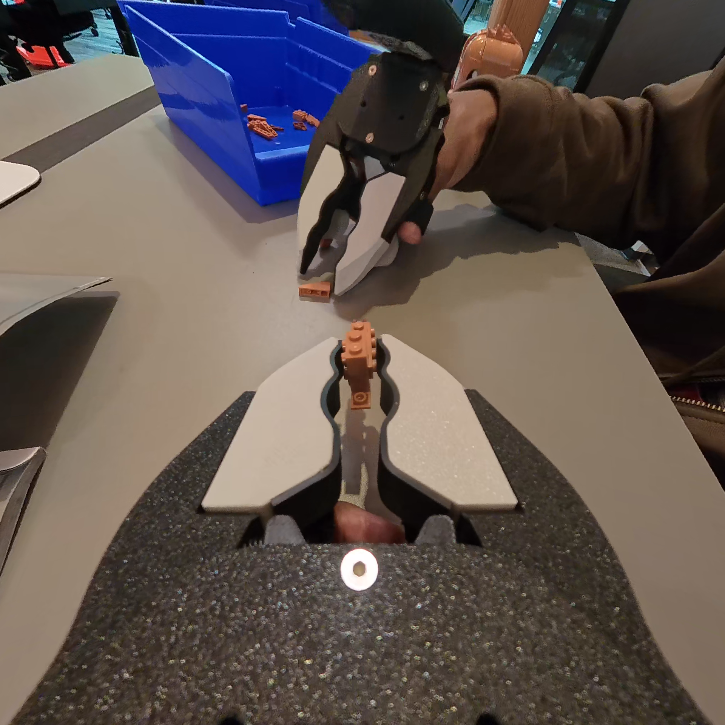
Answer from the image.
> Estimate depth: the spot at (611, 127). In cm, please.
Somewhere near 27.6 cm.
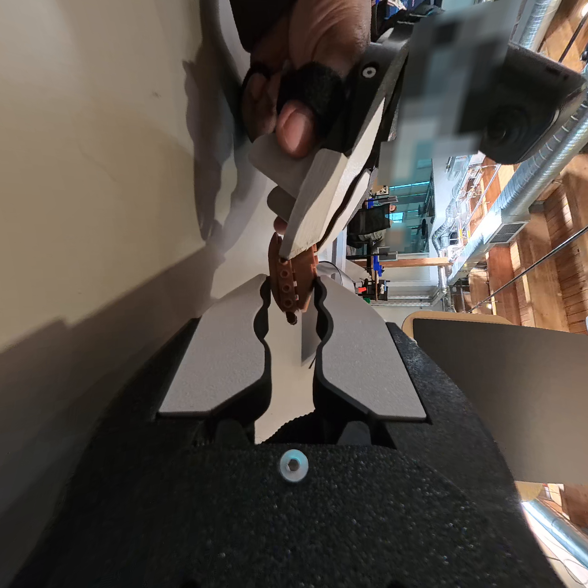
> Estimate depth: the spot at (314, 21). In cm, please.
Somewhere near 12.7 cm.
